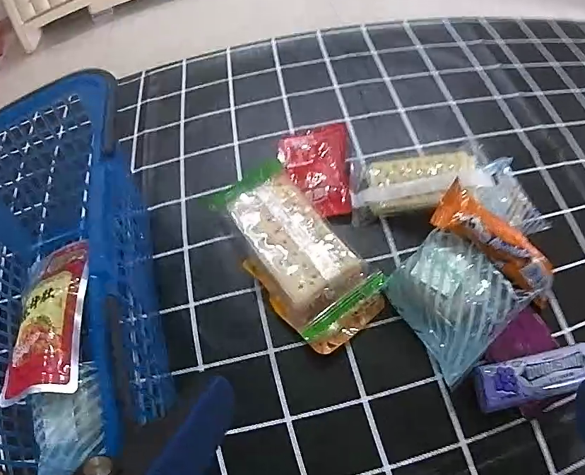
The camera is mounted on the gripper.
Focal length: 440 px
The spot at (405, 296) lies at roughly 10 inches from the camera.
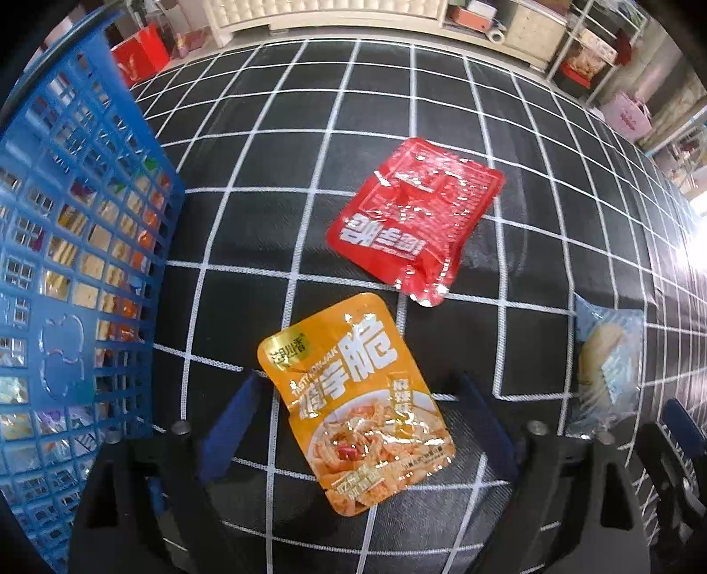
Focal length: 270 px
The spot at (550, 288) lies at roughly 5 inches from the camera.
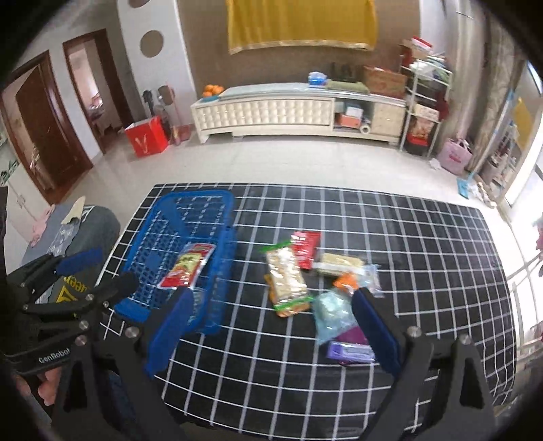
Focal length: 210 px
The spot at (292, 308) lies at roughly 13 inches from the camera.
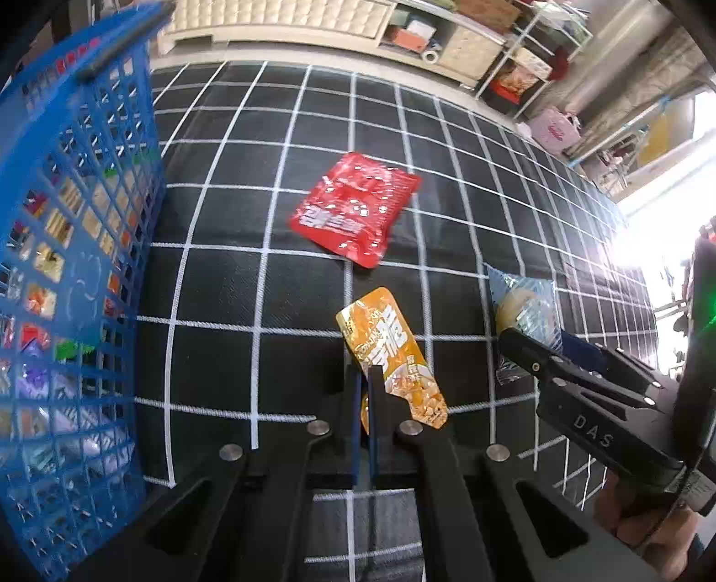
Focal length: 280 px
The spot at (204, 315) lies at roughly 5 inches from the camera.
